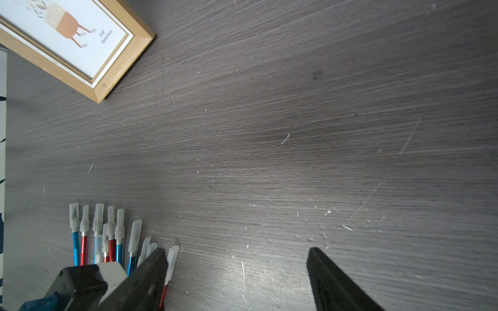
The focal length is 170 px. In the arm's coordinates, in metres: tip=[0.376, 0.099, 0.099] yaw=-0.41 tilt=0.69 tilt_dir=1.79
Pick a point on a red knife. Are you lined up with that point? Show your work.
Red knife: at (164, 292)
Going straight down, the gripper lands at: (280, 218)
Offset right in the image ~ -0.021 m
Offset up in the image ~ -0.005 m
Image right, in the arm's axes = (cos(yaw), sin(yaw)) = (cos(-0.41), sin(-0.41)) = (0.917, -0.399)
Image up, in the arm's axes = (-sin(yaw), cos(yaw)) = (0.399, 0.917)
Move = offset right * image right + offset up * image up = -0.021 * (0.917, -0.399) + (-0.005) * (0.399, 0.917) = (-0.021, 0.004) m
Goal = tip + move = (0.376, 0.099) + (-0.021, 0.004) = (0.355, 0.103) m
Length of the move = sqrt((-0.021)**2 + 0.004**2) = 0.021 m
Lined up (within 0.02 m)? 0.021 >= 0.02, so no
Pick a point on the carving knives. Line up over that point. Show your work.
Carving knives: at (106, 242)
Going straight down, the gripper lands at: (280, 218)
Offset right in the image ~ -0.262 m
Offset up in the image ~ -0.058 m
Image right, in the arm's axes = (cos(yaw), sin(yaw)) = (cos(-0.41), sin(-0.41)) = (0.917, -0.399)
Image up, in the arm's axes = (-sin(yaw), cos(yaw)) = (0.399, 0.917)
Move = offset right * image right + offset up * image up = -0.262 * (0.917, -0.399) + (-0.058) * (0.399, 0.917) = (-0.263, 0.051) m
Goal = tip + move = (0.376, 0.099) + (-0.263, 0.051) = (0.113, 0.150) m
Length of the move = sqrt((-0.263)**2 + 0.051**2) = 0.268 m
Lined up before moving (within 0.02 m)? 0.268 >= 0.02, so no
